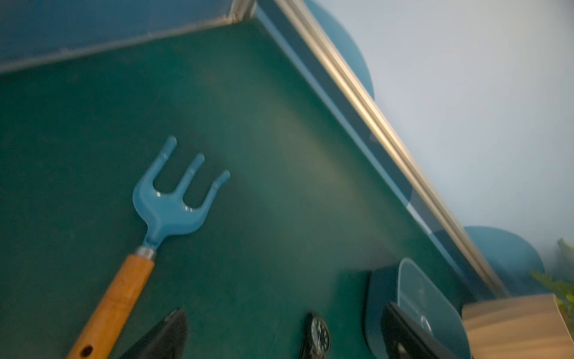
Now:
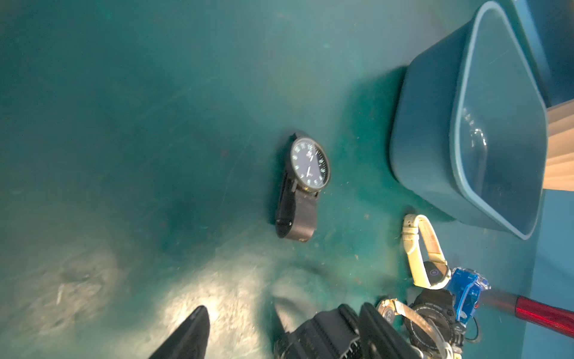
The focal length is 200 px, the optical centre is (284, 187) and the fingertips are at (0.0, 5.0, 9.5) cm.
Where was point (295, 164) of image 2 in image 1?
[312, 335]
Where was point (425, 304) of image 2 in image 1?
out of view
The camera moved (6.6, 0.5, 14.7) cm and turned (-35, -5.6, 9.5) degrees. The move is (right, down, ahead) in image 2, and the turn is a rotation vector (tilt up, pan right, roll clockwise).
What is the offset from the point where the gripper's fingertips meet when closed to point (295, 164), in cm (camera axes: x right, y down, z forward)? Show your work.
In image 1: (312, 335)
Lens distortion: small
Without the rotation = (312, 335) rotated by (35, 5.6, -9.5) degrees = (336, 187)
Disparity in x = 336 − 295 = 41 px
Pixels from centre = 336 − 284 = 52 px
Depth = (focal length × move right − pixels from centre × move ahead) / disparity = (200 × 6.6 − 52 × 14.7) / 41 = (1320 − 764.4) / 41 = 555.6 / 41 = 13.6 cm
Right of the camera ≈ 0.8 cm
Down from the camera ≈ -1.4 cm
Offset = (right, down, depth) − fingertips = (0.8, -1.4, 13.6) − (0.0, 5.0, 9.5) = (0.8, -6.4, 4.1) cm
Between the fingers? no
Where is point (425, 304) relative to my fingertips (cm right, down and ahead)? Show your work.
In image 1: out of view, so can't triangulate
Depth ≈ 22.2 cm
Right of the camera ≈ 15.8 cm
Down from the camera ≈ 12.1 cm
Offset = (right, down, depth) − fingertips = (15.8, 12.1, 22.2) − (0.0, 5.0, 9.5) = (15.8, 7.1, 12.7) cm
Between the fingers? no
